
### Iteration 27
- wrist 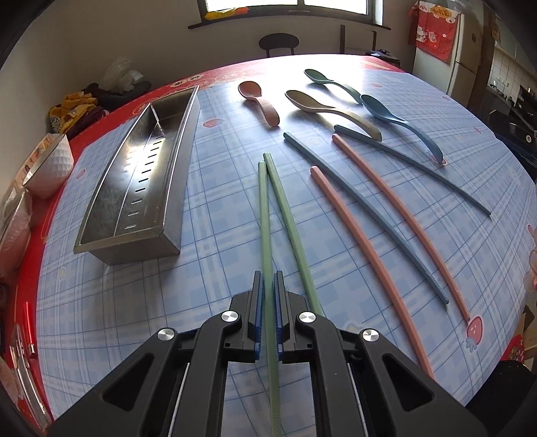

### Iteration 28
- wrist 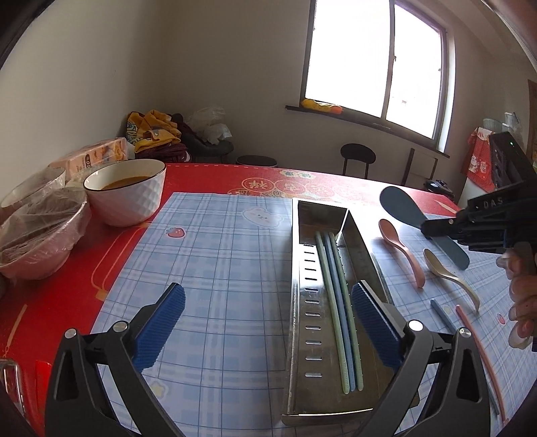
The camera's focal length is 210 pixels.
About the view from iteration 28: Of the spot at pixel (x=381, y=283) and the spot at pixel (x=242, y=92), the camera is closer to the spot at pixel (x=381, y=283).
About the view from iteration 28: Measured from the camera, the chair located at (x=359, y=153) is 118.3 cm away.
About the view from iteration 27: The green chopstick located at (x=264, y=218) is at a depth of 15.6 cm.
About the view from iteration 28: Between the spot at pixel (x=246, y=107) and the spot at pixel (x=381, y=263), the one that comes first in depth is the spot at pixel (x=381, y=263).
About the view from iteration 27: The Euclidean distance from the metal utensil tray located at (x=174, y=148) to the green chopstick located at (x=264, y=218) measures 10.0 cm.
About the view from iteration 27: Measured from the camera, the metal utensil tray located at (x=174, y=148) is 16.0 cm away.
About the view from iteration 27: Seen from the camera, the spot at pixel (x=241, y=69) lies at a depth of 42.4 cm.
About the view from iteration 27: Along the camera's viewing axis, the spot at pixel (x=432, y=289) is 11.1 cm out.
